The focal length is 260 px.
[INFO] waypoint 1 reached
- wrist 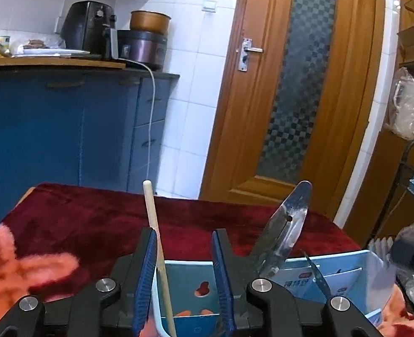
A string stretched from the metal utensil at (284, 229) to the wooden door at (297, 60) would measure 1.3 meters.
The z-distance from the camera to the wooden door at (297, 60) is 1.2 meters.
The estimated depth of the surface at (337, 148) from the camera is 1.3 meters.
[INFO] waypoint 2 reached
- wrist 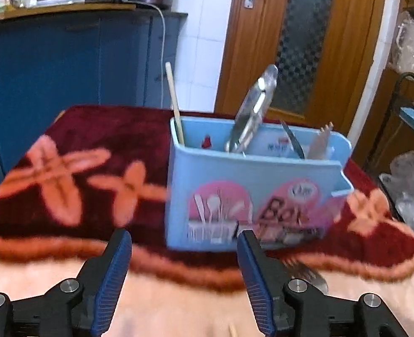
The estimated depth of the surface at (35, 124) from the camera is 0.6 meters.
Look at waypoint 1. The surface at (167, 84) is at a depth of 1.4 meters.
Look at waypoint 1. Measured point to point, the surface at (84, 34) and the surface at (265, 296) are 1.1 meters apart.
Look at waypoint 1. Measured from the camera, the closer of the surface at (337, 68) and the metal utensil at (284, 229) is the metal utensil at (284, 229).
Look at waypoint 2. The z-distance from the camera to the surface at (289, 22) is 1.2 meters.
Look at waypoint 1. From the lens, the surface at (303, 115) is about 1.3 meters away.
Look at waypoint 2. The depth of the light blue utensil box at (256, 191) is 0.2 meters.
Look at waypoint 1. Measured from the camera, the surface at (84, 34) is 0.9 meters away.
